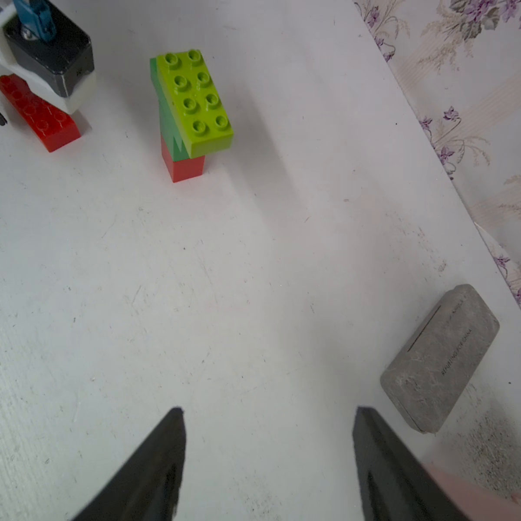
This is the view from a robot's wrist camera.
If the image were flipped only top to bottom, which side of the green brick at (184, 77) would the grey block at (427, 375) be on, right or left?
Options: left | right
right

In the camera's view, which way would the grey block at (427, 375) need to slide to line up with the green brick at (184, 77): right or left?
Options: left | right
left

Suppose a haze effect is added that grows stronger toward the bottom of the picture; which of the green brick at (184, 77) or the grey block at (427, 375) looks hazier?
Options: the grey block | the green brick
the grey block

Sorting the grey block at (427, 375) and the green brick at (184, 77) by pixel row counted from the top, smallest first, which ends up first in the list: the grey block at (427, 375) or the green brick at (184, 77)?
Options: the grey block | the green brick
the green brick

